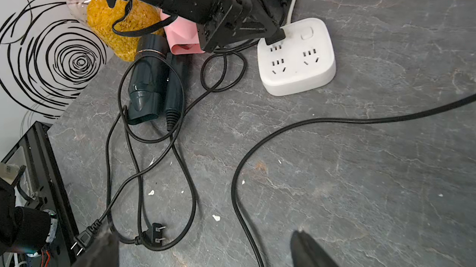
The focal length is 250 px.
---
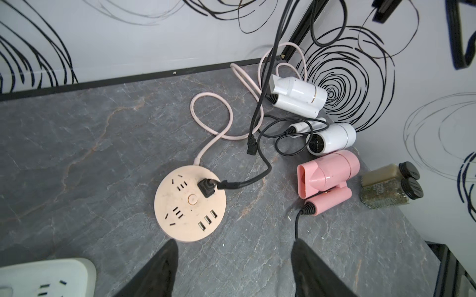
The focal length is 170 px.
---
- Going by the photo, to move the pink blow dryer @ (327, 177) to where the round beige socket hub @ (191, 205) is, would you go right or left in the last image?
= left
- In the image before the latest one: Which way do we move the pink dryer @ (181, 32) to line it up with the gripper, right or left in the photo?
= right
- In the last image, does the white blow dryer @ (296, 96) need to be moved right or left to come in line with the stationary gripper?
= left
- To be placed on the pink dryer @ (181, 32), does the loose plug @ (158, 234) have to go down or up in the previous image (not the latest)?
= up
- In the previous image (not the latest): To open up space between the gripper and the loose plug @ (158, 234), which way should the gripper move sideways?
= right
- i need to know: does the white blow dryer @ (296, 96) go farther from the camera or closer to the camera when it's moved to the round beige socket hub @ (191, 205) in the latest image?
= closer
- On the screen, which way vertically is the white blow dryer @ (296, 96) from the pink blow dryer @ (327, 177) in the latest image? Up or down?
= up
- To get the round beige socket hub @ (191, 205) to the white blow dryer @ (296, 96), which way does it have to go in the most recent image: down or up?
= up
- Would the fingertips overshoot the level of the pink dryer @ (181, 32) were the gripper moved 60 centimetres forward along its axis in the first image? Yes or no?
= yes
